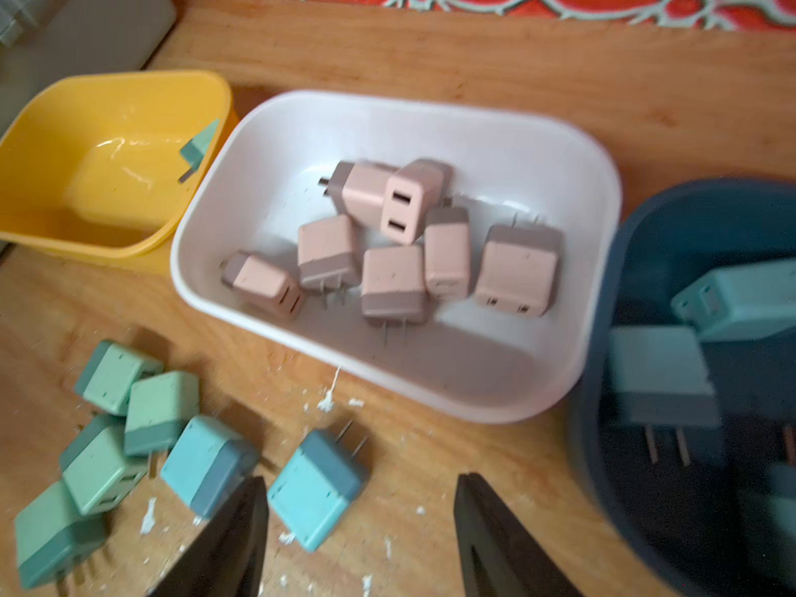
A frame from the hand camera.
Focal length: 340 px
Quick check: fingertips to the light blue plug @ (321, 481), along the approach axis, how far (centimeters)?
7 cm.

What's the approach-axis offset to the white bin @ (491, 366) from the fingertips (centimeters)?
11 cm.

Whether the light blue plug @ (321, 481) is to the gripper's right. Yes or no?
No.

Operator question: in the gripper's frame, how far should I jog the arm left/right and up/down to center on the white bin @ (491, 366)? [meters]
0.08 m to the right, 0.04 m down.

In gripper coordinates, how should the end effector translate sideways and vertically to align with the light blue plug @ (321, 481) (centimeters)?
2 cm to the left, 8 cm down.

